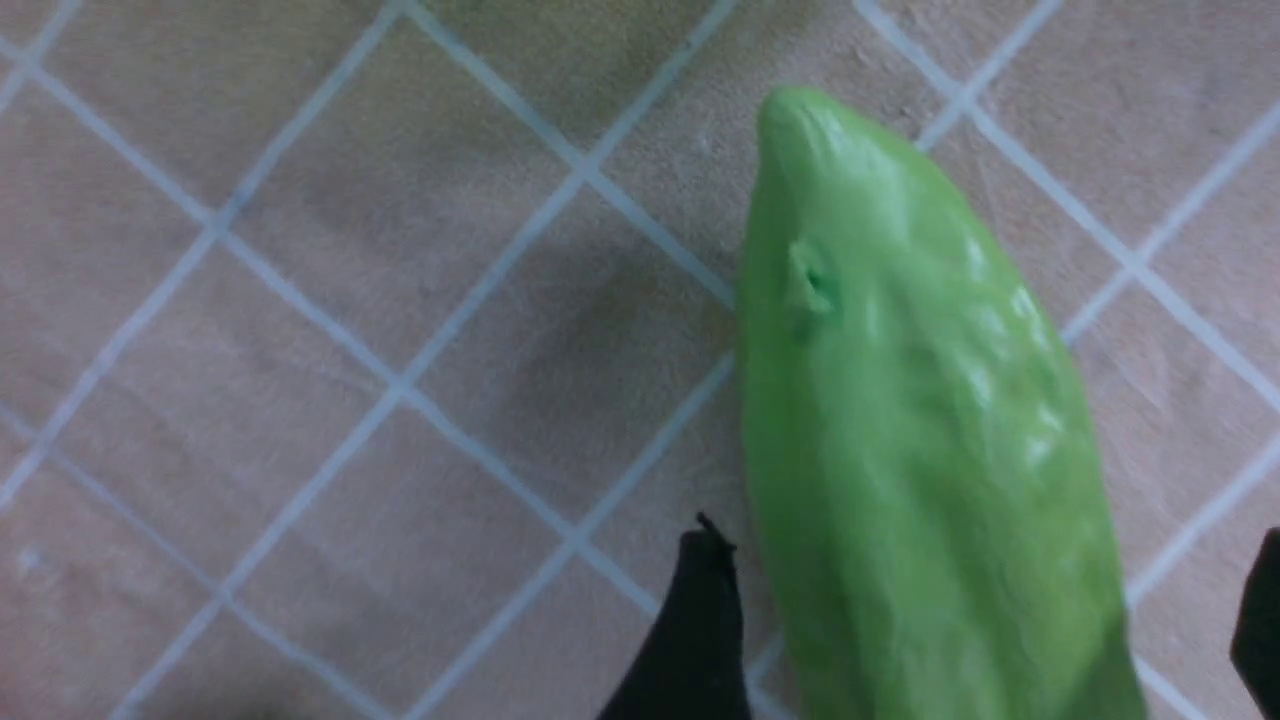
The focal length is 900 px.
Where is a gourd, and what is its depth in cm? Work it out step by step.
Pixel: (899, 449)
Edges: (745, 448), (1080, 380)
Apparent size = sqrt((1080 - 745)^2 + (448 - 380)^2) = 342 px
Physical size ≈ 4.3 cm
Depth = focal length * physical size / apparent size = 900 * 4.3 / 342 = 11.3 cm
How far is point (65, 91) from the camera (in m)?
0.147
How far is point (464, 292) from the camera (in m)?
0.151
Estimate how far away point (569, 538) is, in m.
0.156
